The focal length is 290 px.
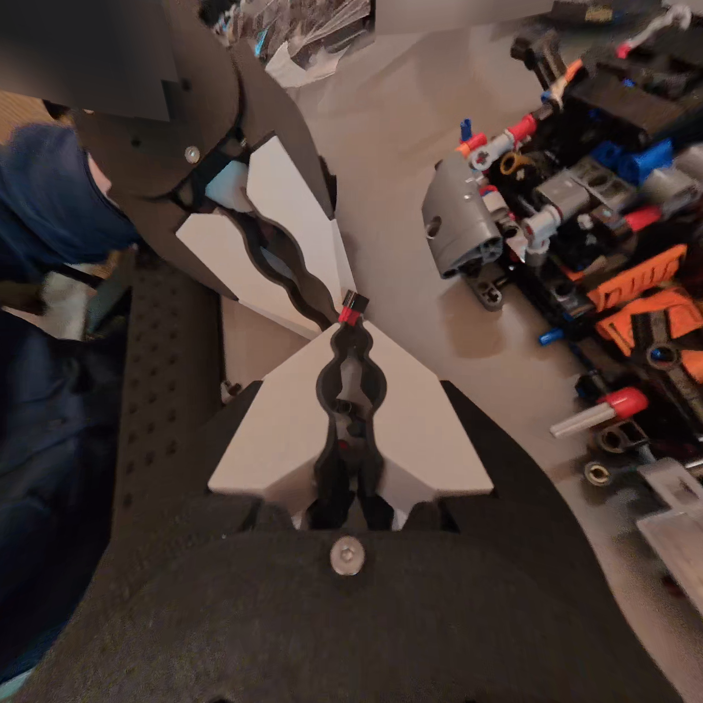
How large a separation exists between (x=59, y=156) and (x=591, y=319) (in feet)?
1.186

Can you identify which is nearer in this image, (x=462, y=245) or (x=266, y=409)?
(x=266, y=409)

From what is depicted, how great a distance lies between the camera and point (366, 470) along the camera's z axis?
146 mm

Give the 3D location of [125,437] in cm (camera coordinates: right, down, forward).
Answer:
(-16.8, 6.4, 22.0)

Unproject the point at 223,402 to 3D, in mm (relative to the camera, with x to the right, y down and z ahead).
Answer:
(-88, 35, 202)

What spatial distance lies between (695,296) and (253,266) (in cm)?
16.8

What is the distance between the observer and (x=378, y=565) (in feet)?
0.159

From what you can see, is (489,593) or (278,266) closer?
(489,593)

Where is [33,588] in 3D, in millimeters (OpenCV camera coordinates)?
(-248, 185, 229)

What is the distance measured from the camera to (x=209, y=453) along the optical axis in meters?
0.071

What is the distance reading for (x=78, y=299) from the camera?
1888 mm

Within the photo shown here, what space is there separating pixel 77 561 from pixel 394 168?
0.405 metres

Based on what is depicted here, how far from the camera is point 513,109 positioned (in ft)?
0.541

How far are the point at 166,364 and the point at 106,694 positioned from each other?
21.4cm

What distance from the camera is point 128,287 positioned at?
535mm

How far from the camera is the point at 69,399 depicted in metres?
0.271

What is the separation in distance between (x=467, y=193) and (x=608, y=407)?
0.086m

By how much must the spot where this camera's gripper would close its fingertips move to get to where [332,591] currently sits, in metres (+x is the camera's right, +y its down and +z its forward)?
(-0.003, 0.052, -0.107)

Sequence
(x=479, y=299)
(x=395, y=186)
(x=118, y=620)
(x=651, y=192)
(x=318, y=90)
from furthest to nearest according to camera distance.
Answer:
1. (x=318, y=90)
2. (x=395, y=186)
3. (x=479, y=299)
4. (x=651, y=192)
5. (x=118, y=620)

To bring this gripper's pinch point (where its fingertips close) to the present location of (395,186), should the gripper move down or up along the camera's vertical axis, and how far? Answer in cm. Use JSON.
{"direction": "up", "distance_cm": 9.2}

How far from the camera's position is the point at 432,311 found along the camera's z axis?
0.155m

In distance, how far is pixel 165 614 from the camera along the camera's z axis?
4.3 centimetres

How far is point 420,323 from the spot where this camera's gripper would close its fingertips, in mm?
36

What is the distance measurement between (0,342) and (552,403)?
415mm

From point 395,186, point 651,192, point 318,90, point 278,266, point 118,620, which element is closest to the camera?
point 118,620

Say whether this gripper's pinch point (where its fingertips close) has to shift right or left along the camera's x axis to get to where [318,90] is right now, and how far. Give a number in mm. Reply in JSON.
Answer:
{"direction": "left", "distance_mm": 30}

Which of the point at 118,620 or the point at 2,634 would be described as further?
the point at 2,634
